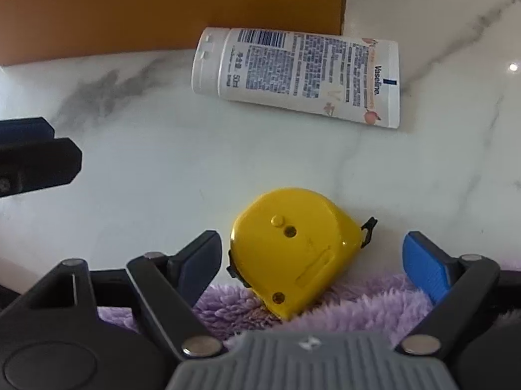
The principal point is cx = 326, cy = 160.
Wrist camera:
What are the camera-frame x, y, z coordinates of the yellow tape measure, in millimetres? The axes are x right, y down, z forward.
(-9, 37, 151)

